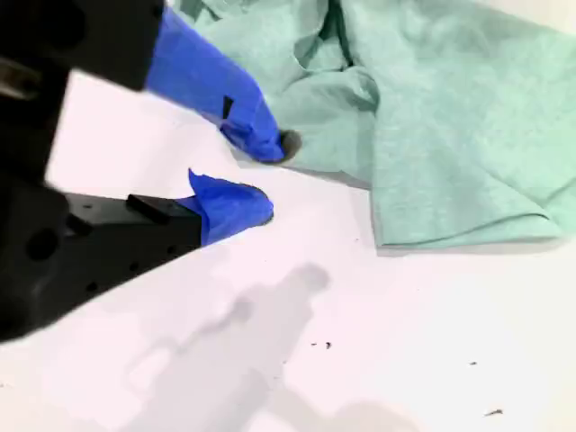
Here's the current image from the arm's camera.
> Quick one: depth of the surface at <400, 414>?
173 millimeters
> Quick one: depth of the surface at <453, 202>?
182 millimeters
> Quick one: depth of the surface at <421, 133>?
196 millimeters
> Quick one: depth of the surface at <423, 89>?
204 millimeters
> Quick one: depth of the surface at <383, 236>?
191 millimeters
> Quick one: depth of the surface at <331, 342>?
192 millimeters
